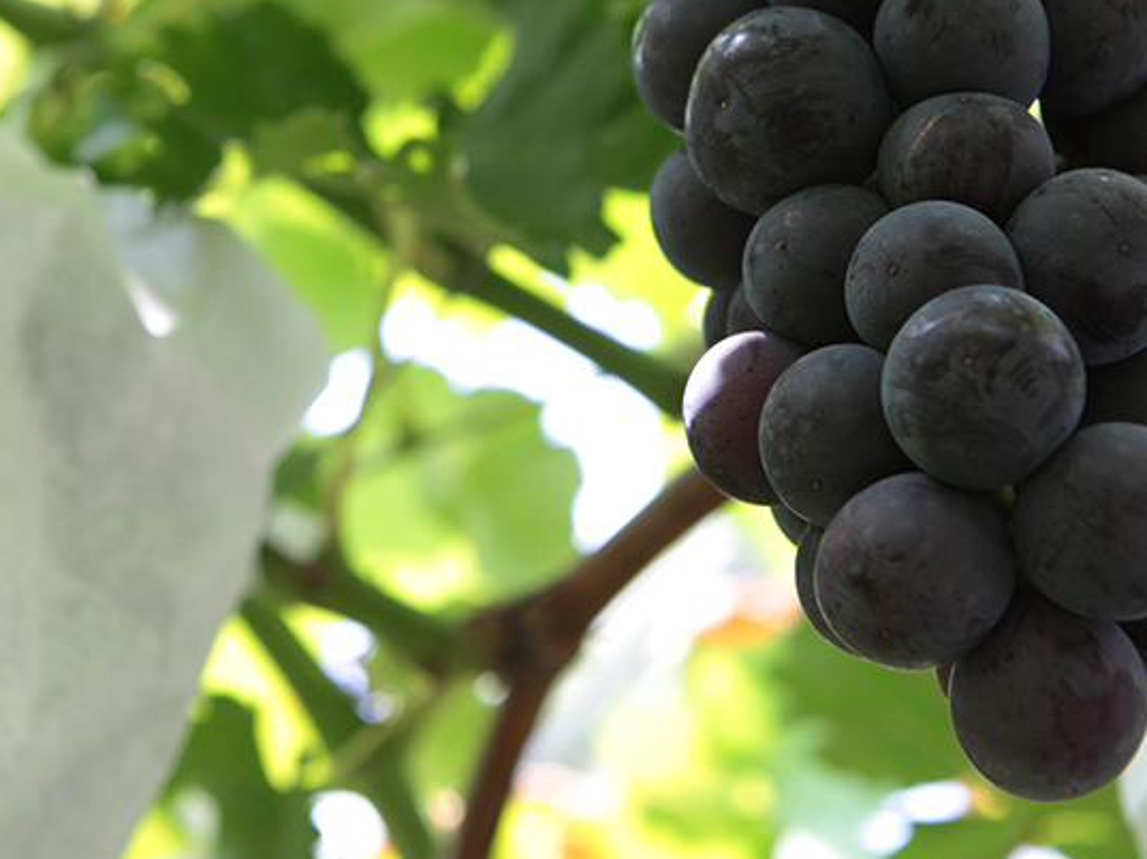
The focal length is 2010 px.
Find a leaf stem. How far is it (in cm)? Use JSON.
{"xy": [344, 733], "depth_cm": 51.8}
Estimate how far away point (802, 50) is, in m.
0.274
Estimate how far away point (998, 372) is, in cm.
24.6
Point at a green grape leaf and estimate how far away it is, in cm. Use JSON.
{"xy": [560, 95], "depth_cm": 42.1}
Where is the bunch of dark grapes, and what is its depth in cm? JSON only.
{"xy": [966, 272], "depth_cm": 25.7}
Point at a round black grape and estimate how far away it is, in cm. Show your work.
Position in the image: (1049, 701)
Edge pixels: (998, 620), (1105, 785)
Size in the image = sqrt((1105 - 998)^2 + (785 - 620)^2) = 197 px
Physical size ≈ 2.4 cm
Distance = focal length * physical size / size in the image = 2010 * 2.4 / 197 = 24.5 cm
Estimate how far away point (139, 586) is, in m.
0.386
